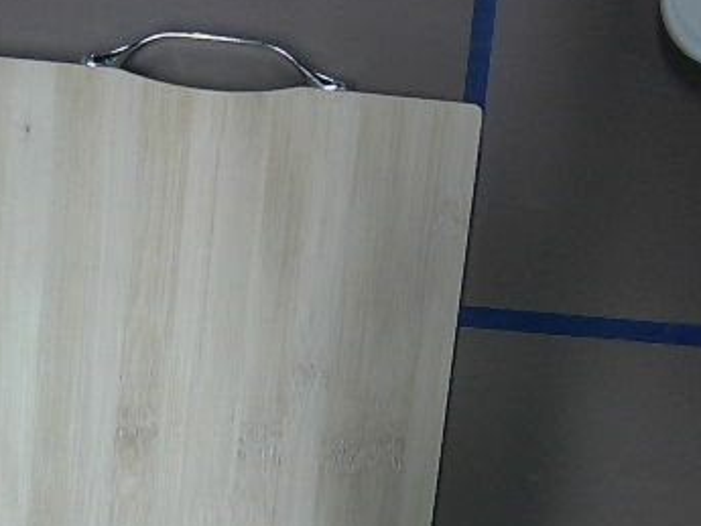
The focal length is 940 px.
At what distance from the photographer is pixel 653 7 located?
43.8 centimetres

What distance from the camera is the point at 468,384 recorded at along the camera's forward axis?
0.445 m

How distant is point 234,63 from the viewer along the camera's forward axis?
430 mm

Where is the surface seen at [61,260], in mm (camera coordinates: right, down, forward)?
(-131, -1, 423)

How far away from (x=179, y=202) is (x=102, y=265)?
1.79 inches

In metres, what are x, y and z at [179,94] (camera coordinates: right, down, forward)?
(-0.076, -0.075, 0.422)

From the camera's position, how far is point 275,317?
0.430 metres

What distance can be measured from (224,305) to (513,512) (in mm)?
170

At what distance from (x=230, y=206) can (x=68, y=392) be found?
11.5 centimetres

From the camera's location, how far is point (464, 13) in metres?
0.434

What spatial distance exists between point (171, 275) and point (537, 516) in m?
0.209

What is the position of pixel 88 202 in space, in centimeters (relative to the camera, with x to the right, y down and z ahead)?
(-11.8, -2.8, 42.2)

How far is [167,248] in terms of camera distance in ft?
1.395

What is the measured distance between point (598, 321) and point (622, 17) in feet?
0.446

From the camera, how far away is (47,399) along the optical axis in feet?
1.397

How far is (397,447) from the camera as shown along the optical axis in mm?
437

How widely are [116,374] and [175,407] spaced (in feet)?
0.102

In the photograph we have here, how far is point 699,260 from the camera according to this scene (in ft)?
1.464
